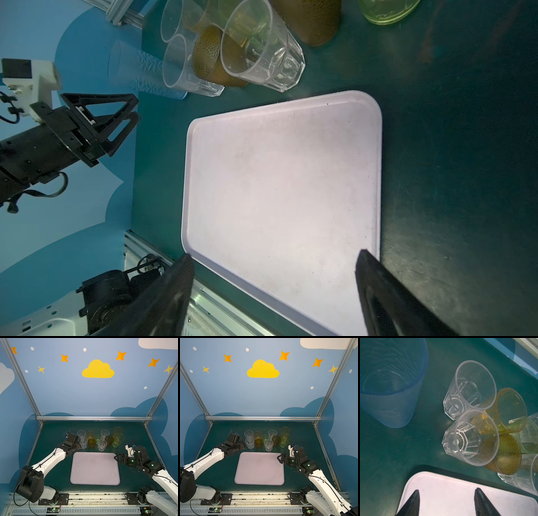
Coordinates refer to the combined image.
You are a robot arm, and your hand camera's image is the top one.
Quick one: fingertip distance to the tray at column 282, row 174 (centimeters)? 18.4 centimeters
